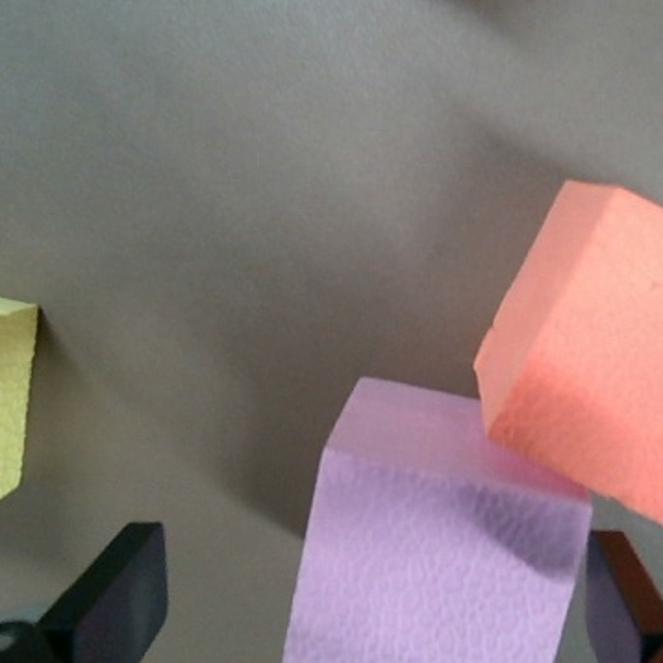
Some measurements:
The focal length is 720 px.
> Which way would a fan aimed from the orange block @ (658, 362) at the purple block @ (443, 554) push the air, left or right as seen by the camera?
left
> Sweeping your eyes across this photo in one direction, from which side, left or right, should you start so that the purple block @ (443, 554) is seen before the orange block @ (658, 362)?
left
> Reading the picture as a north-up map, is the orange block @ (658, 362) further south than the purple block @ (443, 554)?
no
